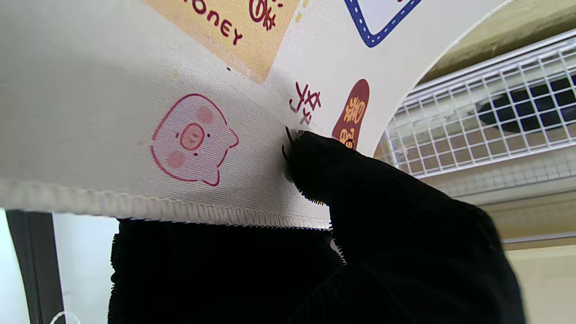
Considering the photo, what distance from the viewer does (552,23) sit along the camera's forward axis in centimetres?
20.2

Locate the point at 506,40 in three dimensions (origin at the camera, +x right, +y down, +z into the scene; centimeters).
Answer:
(20.3, -11.0, 21.7)

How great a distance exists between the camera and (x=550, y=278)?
35.3cm

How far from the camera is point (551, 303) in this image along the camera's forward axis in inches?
13.67

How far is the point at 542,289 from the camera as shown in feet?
1.166

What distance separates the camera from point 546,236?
0.365 metres

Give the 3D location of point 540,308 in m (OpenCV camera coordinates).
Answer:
(0.383, 0.214, 0.352)

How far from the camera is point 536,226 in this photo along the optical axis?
372 millimetres

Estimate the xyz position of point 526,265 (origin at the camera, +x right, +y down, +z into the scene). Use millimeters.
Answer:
(377, 157, 369)

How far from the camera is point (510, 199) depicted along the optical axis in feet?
1.256

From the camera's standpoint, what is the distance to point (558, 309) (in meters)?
0.343

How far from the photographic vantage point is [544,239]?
14.40 inches
